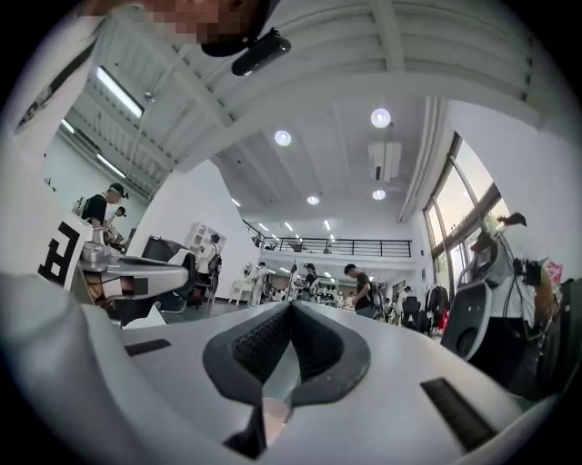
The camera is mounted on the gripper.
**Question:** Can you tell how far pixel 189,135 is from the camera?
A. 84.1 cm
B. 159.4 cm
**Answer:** B

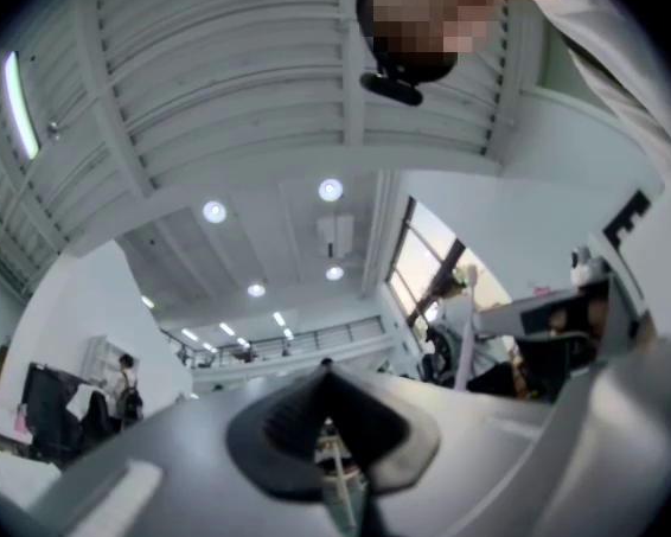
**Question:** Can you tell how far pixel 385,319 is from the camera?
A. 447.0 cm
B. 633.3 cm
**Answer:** B

